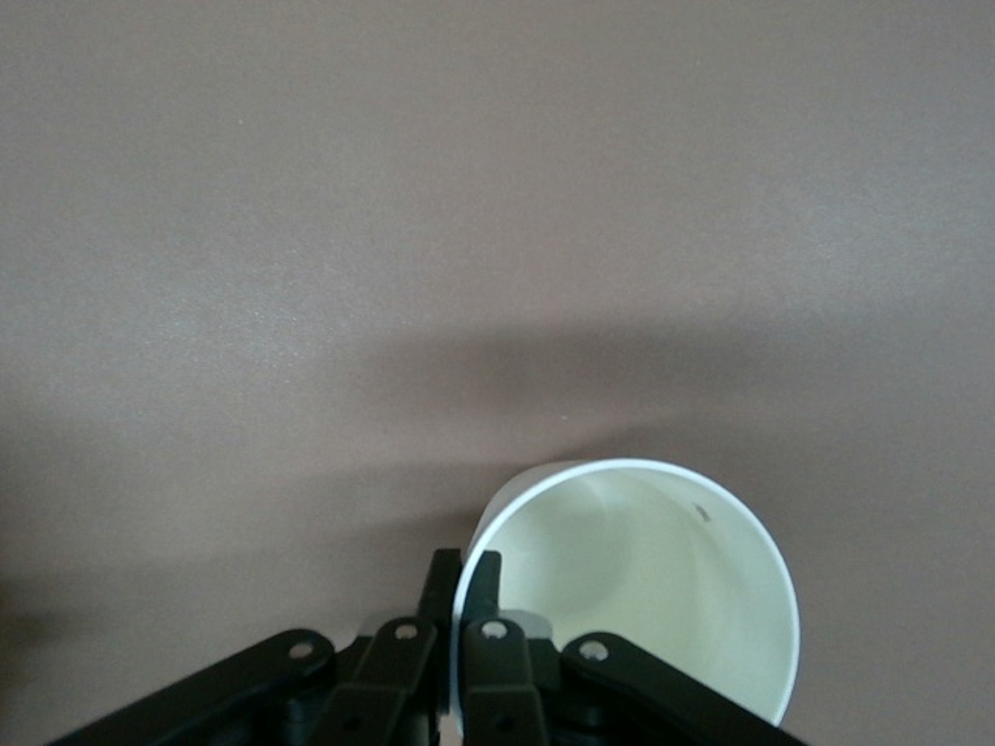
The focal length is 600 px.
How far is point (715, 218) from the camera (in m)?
0.22
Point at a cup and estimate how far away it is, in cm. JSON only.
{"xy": [638, 550], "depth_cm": 19.9}
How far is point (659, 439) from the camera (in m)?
0.22
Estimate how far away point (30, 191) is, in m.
0.20
